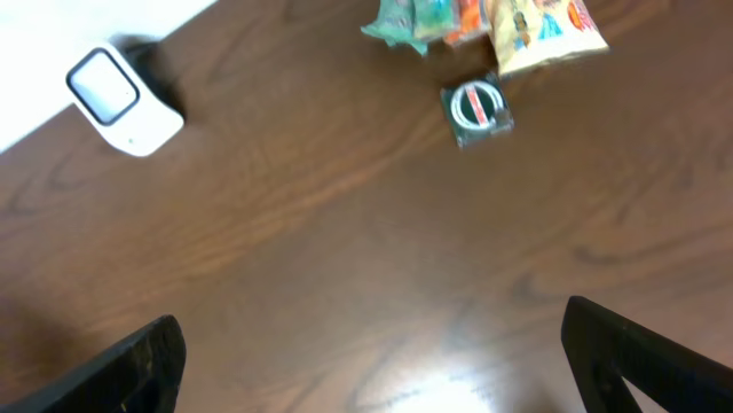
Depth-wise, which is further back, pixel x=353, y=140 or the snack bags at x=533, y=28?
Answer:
I'd go with pixel x=353, y=140.
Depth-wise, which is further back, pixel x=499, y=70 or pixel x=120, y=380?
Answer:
I'd go with pixel x=499, y=70.
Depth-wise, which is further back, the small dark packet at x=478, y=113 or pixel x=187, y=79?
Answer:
I'd go with pixel x=187, y=79.
